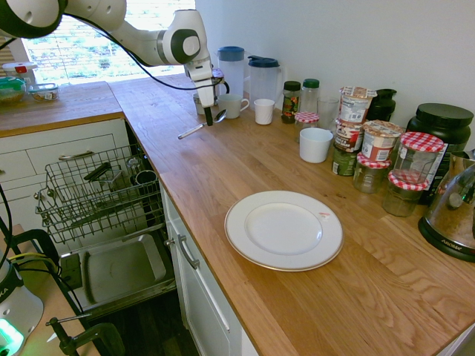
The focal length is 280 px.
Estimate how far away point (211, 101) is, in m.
0.84
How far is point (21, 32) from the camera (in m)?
0.41
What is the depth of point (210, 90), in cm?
82.9
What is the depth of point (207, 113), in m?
0.95
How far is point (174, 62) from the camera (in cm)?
75.8
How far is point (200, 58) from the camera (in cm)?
82.7
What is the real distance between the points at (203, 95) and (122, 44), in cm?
24.1
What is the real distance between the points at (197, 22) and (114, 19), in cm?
27.9
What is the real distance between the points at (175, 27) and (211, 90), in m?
0.18
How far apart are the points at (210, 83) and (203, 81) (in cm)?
2.0
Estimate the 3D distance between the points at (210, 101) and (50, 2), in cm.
47.2
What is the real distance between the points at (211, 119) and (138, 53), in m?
0.30
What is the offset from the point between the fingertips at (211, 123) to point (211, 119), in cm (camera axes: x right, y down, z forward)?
0.2, -0.9, -1.8
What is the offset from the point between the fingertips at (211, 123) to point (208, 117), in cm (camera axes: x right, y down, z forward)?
-0.5, -1.5, -2.6
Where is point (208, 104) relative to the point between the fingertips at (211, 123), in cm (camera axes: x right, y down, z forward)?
0.6, -2.9, -13.9
